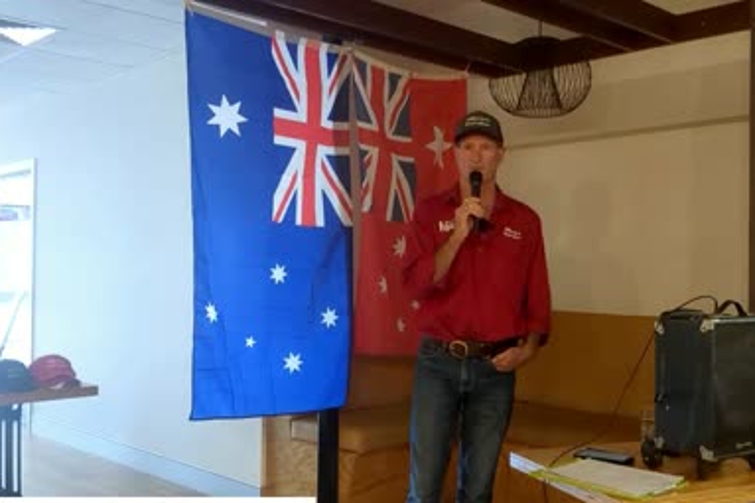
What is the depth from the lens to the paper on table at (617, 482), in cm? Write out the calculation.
Opposite edges: (538, 469), (668, 492)
Actual size across the view ≈ 29.0 cm
Apparent size = √((668 − 538)² + (492 − 469)²) = 132 px
Focal length ≈ 790 px
Depth = focal length × actual size / apparent size = 790 × 29.0 / 132 = 173.6 cm
